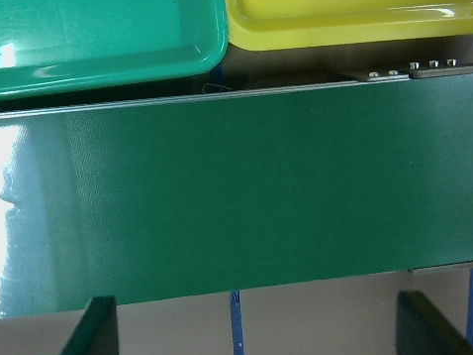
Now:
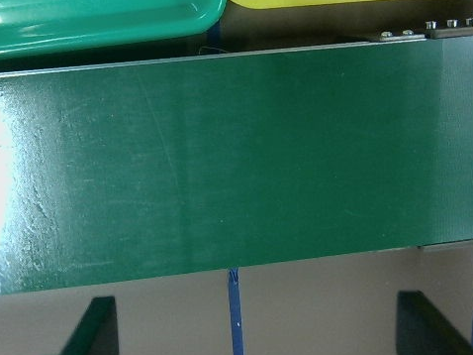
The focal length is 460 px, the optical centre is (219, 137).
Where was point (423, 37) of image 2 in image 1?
[407, 77]
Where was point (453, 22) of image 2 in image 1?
[435, 63]
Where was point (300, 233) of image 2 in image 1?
[298, 258]
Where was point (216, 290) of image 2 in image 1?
[219, 312]
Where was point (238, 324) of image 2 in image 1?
[240, 345]
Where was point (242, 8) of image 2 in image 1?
[242, 50]
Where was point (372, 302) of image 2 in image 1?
[369, 324]
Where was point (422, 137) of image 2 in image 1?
[410, 168]
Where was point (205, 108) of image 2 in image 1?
[210, 143]
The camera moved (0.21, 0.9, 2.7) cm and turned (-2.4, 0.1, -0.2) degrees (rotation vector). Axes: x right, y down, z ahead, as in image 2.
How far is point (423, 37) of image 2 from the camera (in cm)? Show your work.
In image 1: (407, 77)
Lens distortion: small
With the camera's turn undone = (407, 77) rotated by (2.4, -0.1, 0.2) degrees = (407, 58)
Shift in y = 58 − 37 = 21 px
Pixels from centre = 58 − 137 = -79 px
Depth = (focal length × move down − pixels from centre × move ahead) ÷ shift = (460 × 0.9 − (-79) × 2.7) ÷ 21 = (414 − (-213.3)) ÷ 21 = 627.3 ÷ 21 = 29.9 cm
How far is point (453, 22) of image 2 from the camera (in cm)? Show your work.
In image 1: (435, 63)
Lens distortion: small
With the camera's turn undone = (435, 63) rotated by (2.4, -0.1, 0.2) degrees = (436, 44)
Shift in y = 44 − 22 = 22 px
Pixels from centre = 44 − 137 = -93 px
Depth = (focal length × move down − pixels from centre × move ahead) ÷ shift = (460 × 0.9 − (-93) × 2.7) ÷ 22 = (414 − (-251.1)) ÷ 22 = 665.1 ÷ 22 = 30.2 cm
